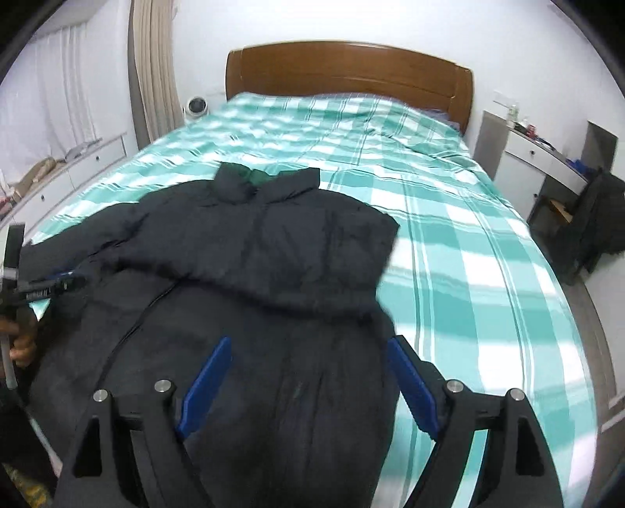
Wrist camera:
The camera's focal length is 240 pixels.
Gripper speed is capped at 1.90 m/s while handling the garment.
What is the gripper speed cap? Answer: 1.90 m/s
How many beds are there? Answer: One
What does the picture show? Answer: A gripper with blue pads is in front of a black jacket lying on a bed with a green and white cover, in a bedroom with white furniture.
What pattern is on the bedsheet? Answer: Plaid
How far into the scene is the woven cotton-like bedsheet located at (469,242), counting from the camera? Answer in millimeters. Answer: around 395mm
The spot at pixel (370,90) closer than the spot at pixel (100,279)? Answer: no
